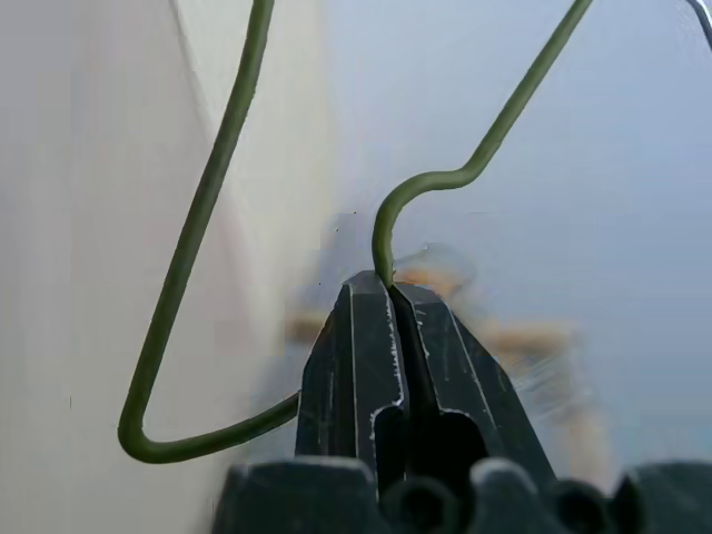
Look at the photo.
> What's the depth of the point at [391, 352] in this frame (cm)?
6.8 cm
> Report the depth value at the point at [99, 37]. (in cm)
22.1 cm
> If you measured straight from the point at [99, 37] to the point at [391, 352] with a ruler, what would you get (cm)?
24.1 cm
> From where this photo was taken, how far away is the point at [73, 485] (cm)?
21.7 cm
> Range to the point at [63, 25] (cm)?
19.8 cm
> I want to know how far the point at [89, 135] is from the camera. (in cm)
21.8 cm
